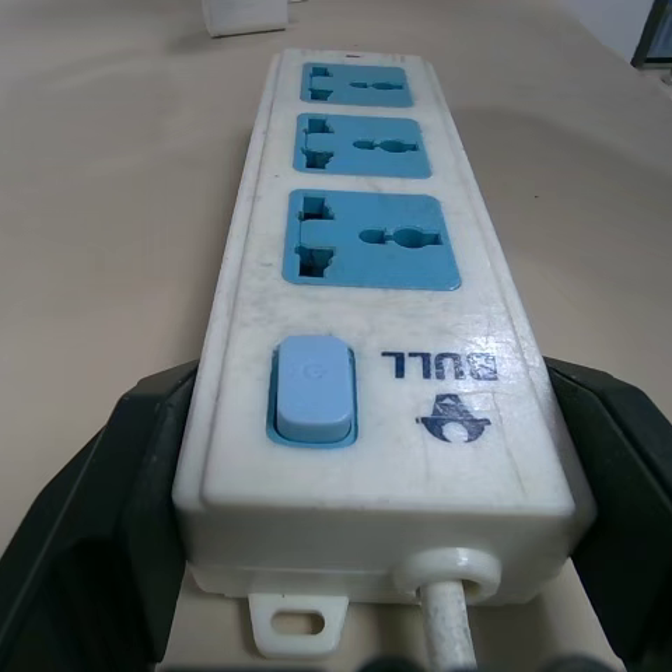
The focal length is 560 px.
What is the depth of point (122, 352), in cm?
13.4
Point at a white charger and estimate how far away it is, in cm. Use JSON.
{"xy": [377, 454], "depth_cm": 7.5}
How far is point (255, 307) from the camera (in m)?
0.094
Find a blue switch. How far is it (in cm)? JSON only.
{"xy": [315, 371], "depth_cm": 8.0}
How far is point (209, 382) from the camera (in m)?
0.084
